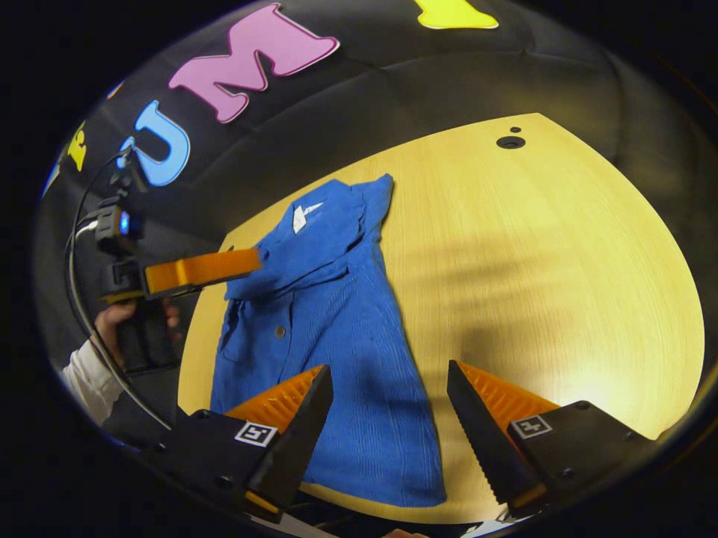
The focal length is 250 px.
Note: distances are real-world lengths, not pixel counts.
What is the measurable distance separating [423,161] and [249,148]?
17.57 inches

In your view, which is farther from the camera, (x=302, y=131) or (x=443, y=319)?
(x=302, y=131)

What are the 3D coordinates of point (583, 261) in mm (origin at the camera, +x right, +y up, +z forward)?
(222, 10, 162)

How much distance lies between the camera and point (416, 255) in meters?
0.295

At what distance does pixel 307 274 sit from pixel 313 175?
0.407 metres

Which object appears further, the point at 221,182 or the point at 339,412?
the point at 221,182

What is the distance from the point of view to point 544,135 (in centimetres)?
28.4

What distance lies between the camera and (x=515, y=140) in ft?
1.039

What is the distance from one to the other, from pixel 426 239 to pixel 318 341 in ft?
0.678

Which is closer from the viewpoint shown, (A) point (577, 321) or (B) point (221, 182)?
(A) point (577, 321)

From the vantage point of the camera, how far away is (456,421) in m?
0.158

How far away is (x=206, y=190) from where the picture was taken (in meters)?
0.637

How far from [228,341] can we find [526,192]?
24.21 inches

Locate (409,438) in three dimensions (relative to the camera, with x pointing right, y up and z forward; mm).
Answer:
(41, -176, 165)

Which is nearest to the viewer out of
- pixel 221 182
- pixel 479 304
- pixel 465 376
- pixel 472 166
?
pixel 465 376

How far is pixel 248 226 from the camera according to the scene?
76.3cm

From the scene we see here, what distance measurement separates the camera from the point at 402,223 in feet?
1.129

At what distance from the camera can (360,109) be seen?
0.414 m

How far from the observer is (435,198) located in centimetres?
33.9

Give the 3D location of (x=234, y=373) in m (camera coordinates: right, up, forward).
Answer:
(-0.240, -0.217, 0.369)

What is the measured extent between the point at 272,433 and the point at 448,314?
0.666 ft

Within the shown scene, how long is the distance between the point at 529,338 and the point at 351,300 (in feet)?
0.691

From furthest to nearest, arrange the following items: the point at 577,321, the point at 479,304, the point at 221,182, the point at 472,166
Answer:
the point at 221,182 > the point at 472,166 > the point at 479,304 > the point at 577,321
